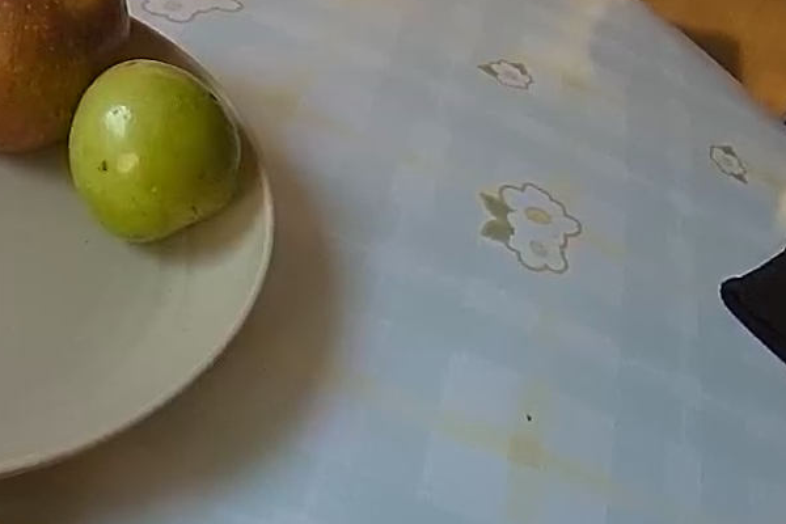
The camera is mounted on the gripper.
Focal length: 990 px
Which direction would be a mistaken instruction for sliding from the green fruit seen at column 155, row 144 over to the red apple in this image, left or right?
right

From the camera's view, which of right or left makes the statement 'the red apple lies to the ___ of the green fruit seen at column 155, row 144' untrue?
right

